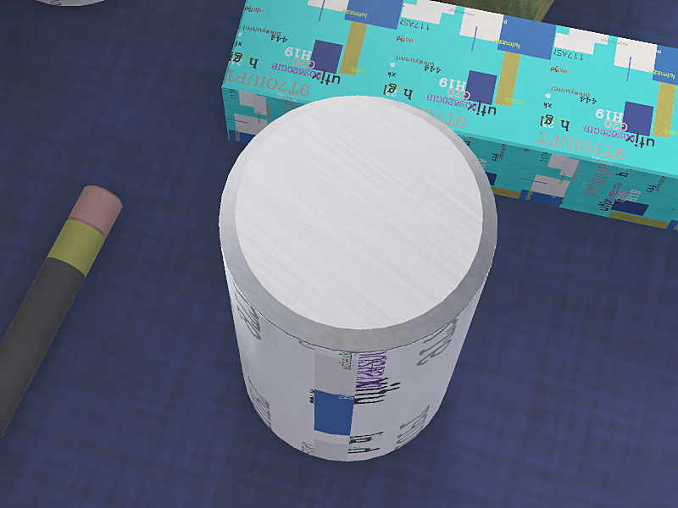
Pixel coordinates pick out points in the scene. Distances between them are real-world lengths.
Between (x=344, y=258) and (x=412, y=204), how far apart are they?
21 mm

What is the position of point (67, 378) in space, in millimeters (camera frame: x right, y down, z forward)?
(-87, 40, 413)

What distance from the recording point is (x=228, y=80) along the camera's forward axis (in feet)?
1.345

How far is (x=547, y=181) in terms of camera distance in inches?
16.61

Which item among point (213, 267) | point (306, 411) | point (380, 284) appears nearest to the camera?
point (380, 284)

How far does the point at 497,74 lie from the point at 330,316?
148 millimetres

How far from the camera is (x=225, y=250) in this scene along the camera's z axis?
30.3cm

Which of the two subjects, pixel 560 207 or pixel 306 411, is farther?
pixel 560 207

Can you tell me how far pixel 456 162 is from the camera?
30.8 centimetres

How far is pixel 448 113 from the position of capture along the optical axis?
16.03 inches

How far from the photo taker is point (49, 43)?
458mm

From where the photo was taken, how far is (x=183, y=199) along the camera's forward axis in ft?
1.433

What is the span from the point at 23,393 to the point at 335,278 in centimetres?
14.9

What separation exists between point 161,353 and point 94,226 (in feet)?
0.152

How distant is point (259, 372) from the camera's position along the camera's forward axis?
0.350 metres

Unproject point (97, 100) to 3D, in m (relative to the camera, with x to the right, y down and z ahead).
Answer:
(-0.084, -0.053, 0.450)

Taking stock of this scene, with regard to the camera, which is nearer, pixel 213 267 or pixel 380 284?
pixel 380 284

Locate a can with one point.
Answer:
(354, 270)
